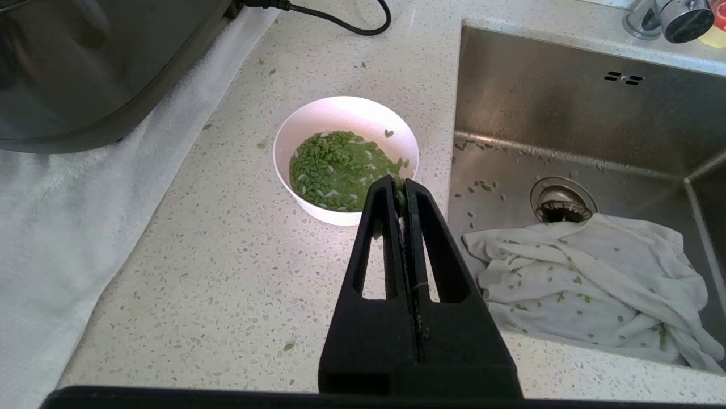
Looking through the camera, the surface at (207, 327) is about 29 centimeters away.
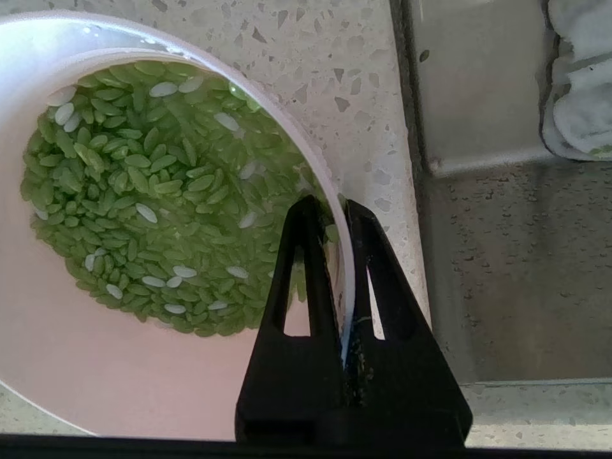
Looking through the camera, the surface at (173, 240) is about 16 centimeters away.
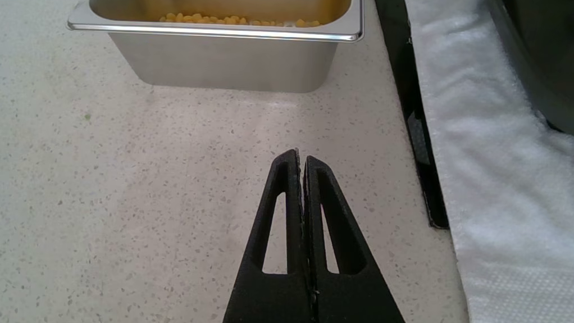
Looking through the camera, the surface at (431, 76) is about 37 centimeters away.
